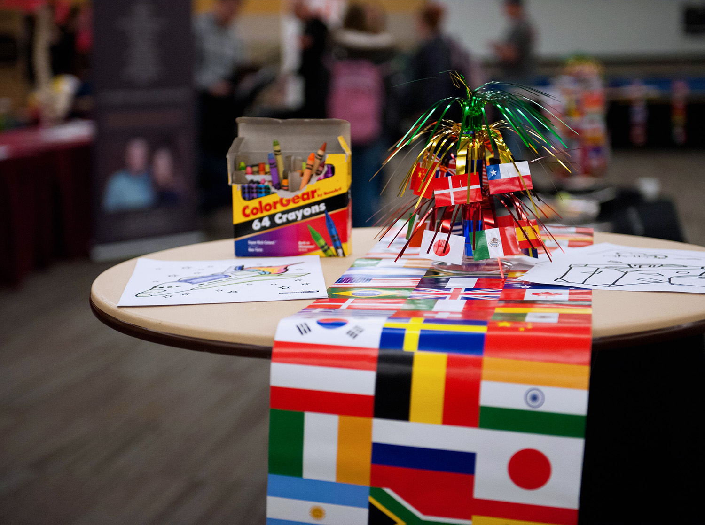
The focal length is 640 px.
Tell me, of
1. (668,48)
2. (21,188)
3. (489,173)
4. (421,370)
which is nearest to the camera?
(421,370)

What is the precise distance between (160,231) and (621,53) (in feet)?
27.8

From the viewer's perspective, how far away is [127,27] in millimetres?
3451

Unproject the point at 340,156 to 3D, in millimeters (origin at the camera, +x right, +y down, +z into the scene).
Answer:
(-21, -175, 1054)

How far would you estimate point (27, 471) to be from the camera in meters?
1.67

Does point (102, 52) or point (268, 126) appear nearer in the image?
point (268, 126)

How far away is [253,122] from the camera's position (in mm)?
1071

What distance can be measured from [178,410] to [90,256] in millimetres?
2023

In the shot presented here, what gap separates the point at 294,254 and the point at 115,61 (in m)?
2.85

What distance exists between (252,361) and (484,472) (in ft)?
5.81

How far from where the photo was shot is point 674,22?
9.58 meters

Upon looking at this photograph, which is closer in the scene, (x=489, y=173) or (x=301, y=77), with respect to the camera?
(x=489, y=173)

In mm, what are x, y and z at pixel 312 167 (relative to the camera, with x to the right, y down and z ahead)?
(-66, -156, 1051)

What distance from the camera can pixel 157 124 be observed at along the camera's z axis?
12.1ft

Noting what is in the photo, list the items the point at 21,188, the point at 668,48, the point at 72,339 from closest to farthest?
the point at 72,339, the point at 21,188, the point at 668,48

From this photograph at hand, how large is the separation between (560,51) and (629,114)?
1.63m

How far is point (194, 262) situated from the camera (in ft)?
3.49

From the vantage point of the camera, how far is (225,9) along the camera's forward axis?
428 centimetres

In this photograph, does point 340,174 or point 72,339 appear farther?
point 72,339

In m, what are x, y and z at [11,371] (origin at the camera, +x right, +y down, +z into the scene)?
(-1.20, 0.38, 2.25)

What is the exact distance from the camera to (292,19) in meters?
6.04

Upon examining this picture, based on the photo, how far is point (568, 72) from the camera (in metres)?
3.02

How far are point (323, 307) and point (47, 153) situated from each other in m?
3.00
